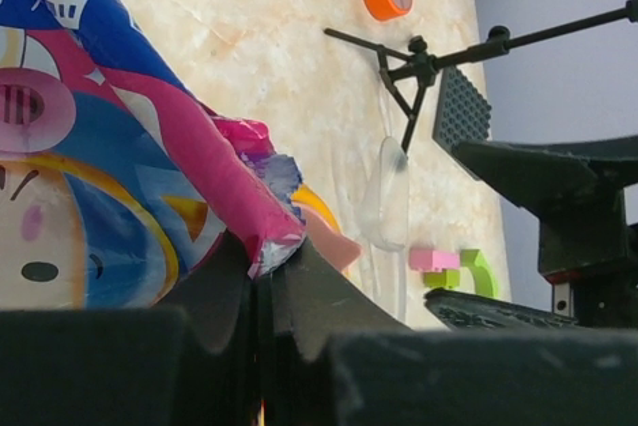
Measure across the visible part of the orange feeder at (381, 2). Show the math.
Physical span: about 5.8 cm
Edge pixels: (365, 2), (411, 2)
Span in the image = 411 - 365 = 46 px
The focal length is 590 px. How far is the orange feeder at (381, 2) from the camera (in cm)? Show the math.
Distance from the camera = focal length * physical span / span in the image = 590 * 5.8 / 46 = 74.4 cm
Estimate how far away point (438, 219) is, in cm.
76.8
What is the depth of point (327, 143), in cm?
62.8
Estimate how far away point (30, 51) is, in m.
0.159
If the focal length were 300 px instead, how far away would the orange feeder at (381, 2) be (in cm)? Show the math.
Distance from the camera = focal length * physical span / span in the image = 300 * 5.8 / 46 = 37.8 cm
